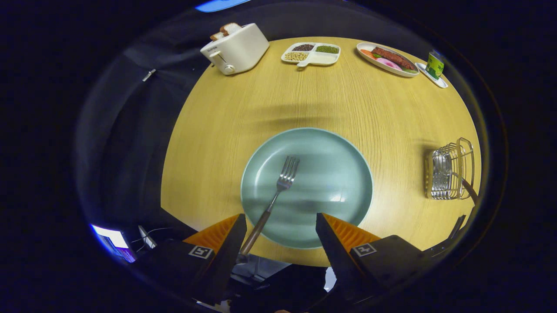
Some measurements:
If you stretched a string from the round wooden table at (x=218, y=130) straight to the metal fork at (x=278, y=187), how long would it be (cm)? They're about 21.5 centimeters apart.
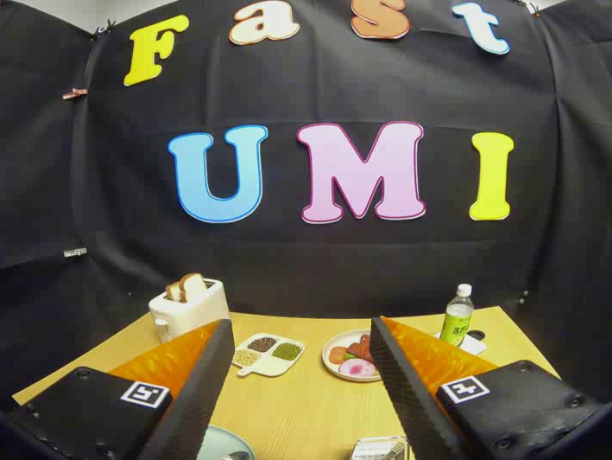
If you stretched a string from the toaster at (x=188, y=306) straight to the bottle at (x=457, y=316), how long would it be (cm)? They're about 60.6 centimeters apart.
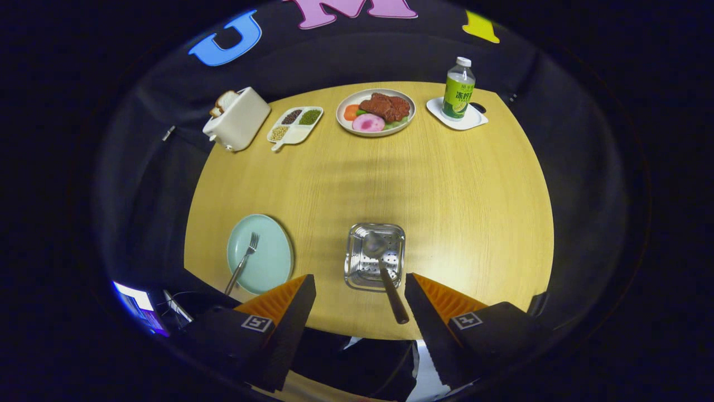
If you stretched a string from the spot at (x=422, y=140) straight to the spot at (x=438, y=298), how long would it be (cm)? They're about 38.2 centimeters apart.
